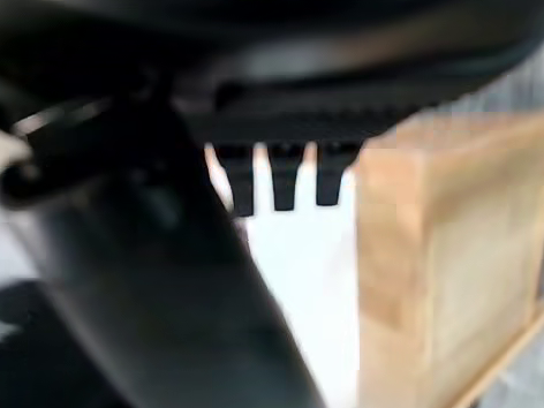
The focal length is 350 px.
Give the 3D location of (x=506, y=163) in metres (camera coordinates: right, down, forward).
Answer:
(0.282, -0.049, 0.410)

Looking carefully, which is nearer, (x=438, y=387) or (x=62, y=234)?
(x=62, y=234)

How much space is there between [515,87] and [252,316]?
724 millimetres

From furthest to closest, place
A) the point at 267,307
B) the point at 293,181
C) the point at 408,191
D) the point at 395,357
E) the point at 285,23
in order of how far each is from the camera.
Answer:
the point at 395,357 → the point at 408,191 → the point at 293,181 → the point at 267,307 → the point at 285,23

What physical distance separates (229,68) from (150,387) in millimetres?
55

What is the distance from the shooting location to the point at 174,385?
6.2 centimetres

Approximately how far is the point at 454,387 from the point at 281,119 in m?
0.520

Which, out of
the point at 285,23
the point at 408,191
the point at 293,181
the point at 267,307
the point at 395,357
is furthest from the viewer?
the point at 395,357

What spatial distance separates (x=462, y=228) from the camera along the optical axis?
0.377 metres

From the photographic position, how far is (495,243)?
434 millimetres

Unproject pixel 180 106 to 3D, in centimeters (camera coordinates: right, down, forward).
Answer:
(-1.6, -1.7, 6.1)

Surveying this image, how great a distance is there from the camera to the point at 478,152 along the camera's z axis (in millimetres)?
367

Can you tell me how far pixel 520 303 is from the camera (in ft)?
1.717

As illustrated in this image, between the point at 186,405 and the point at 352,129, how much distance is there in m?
0.065

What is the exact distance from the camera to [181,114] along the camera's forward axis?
0.062m

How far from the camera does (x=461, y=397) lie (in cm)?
46.1

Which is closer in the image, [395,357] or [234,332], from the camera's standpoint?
[234,332]

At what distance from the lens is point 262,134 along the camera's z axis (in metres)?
0.078

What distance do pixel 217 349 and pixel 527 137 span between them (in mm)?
511

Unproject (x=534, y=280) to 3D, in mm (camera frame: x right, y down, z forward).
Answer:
(423, 124, 542)

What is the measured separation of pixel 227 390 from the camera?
6.5 cm

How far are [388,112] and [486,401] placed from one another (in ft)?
3.240

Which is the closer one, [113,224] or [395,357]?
[113,224]
